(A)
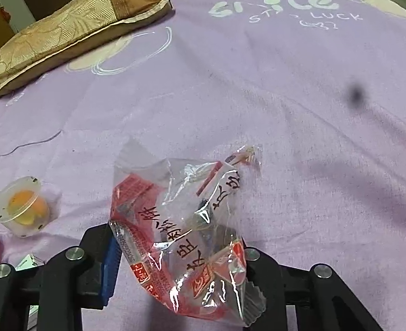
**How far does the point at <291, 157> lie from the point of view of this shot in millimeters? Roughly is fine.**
169 millimetres

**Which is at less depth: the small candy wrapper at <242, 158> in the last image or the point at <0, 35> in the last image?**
the small candy wrapper at <242, 158> in the last image

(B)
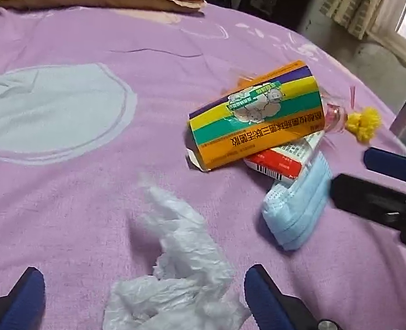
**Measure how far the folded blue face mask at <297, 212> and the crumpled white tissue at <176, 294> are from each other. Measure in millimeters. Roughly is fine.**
99 millimetres

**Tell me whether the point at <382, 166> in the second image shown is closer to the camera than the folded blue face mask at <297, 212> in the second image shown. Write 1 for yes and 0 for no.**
0

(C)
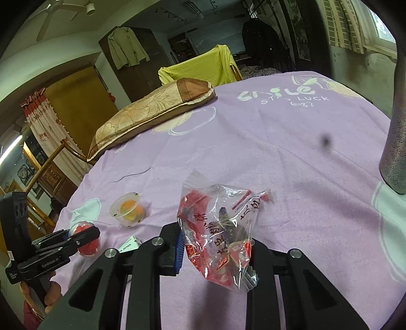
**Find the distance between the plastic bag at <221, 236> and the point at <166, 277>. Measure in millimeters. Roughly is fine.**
111 millimetres

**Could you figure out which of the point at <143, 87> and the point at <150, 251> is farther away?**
the point at <143, 87>

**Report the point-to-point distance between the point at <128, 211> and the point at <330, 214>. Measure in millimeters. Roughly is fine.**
252 millimetres

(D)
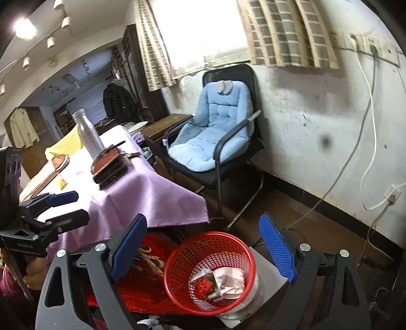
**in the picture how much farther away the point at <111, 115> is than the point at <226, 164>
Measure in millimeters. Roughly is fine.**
1583 millimetres

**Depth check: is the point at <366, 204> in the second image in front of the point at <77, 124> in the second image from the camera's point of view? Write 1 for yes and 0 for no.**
1

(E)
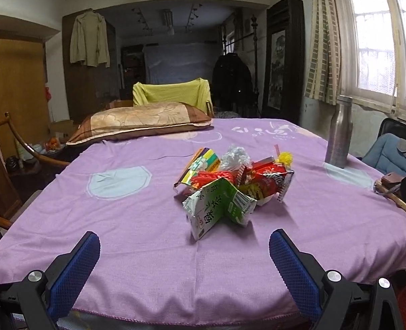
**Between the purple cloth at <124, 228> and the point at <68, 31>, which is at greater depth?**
the point at <68, 31>

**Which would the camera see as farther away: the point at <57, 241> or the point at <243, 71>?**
the point at <243, 71>

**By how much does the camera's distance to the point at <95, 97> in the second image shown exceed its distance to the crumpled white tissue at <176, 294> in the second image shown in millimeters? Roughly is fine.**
129 millimetres

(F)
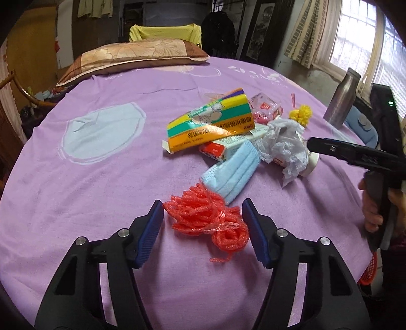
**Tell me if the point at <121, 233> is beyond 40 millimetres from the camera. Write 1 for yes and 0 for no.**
1

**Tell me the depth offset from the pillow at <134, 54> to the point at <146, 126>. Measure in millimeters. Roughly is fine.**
-194 millimetres

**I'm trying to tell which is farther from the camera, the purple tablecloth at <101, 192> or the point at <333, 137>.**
the point at <333, 137>

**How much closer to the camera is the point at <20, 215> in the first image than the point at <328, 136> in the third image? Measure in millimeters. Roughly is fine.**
32 millimetres

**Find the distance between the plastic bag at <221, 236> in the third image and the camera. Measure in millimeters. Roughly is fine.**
83 millimetres

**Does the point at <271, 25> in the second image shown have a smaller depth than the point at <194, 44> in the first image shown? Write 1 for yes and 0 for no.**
0

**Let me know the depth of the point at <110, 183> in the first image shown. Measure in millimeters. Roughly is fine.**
195 millimetres

